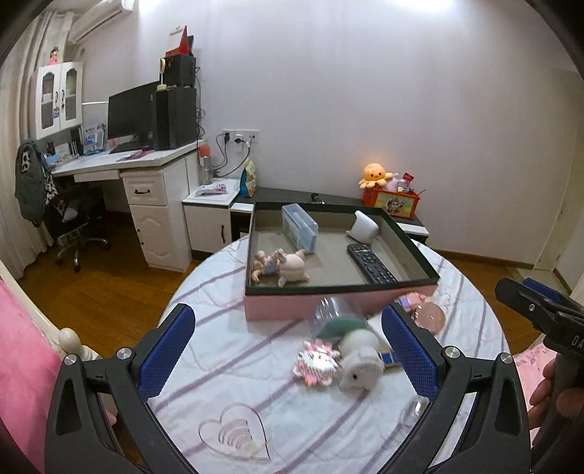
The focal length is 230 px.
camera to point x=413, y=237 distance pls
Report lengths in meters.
1.169 m from the camera.
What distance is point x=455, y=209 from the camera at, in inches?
I'd estimate 55.1 in.
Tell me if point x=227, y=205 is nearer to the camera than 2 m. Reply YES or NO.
YES.
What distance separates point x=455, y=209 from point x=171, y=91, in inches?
82.4 in
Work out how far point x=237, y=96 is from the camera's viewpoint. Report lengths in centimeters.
I'd estimate 118.5 cm.
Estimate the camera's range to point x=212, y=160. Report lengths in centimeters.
It's about 141.5 cm away.
